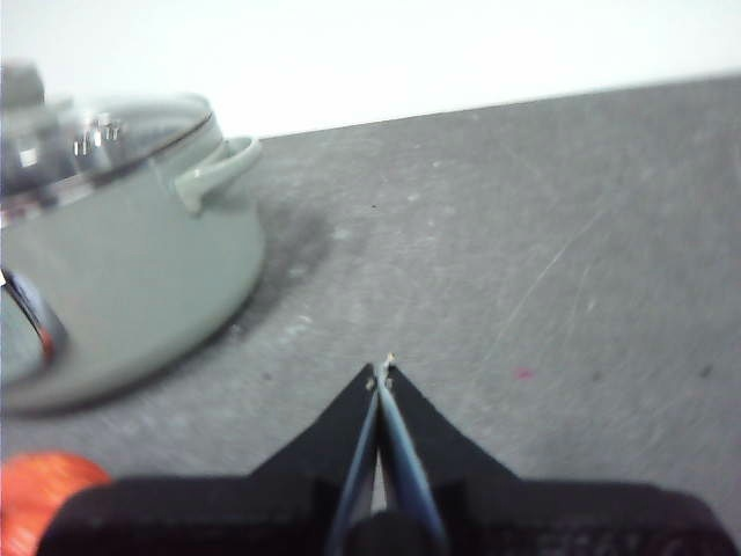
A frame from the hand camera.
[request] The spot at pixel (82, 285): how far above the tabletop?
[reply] 9.1 centimetres.
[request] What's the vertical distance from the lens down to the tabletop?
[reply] 21.6 centimetres.
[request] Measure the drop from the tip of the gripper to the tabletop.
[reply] 12.4 centimetres.
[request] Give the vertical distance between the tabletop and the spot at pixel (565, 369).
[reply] 0.0 centimetres.
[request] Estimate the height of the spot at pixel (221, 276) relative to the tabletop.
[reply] 5.1 centimetres.
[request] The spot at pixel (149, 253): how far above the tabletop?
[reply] 9.1 centimetres.
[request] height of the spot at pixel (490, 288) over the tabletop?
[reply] 0.0 centimetres.
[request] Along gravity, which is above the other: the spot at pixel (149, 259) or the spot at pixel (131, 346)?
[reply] The spot at pixel (149, 259).
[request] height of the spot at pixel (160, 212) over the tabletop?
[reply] 10.8 centimetres.
